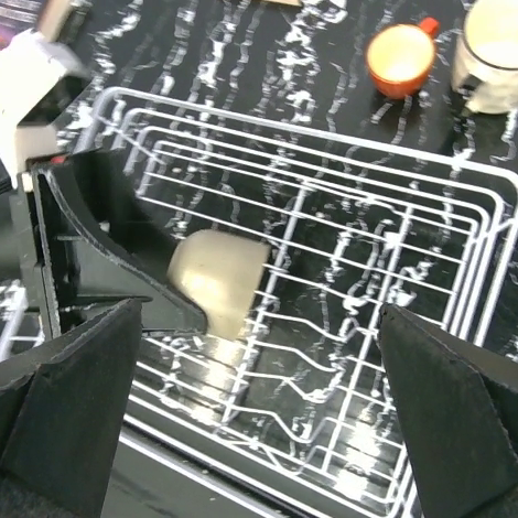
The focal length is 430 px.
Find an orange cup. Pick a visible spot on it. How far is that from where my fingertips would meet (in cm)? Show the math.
Where the fingertips would meet: pixel (257, 314), depth: about 14.9 cm
Orange cup: pixel (401, 54), depth: about 42.4 cm
Forward = object depth - fingertip depth = 42.4 - 14.9 = 27.5 cm
Right of the fingertips: about 14.0 cm
Down from the fingertips: about -22.1 cm
Total distance = sqrt(forward^2 + right^2 + down^2) = sqrt(27.5^2 + 14.0^2 + (-22.1)^2) = 38.0 cm
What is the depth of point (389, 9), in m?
0.50
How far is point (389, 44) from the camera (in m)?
0.43
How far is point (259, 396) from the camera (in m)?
0.46
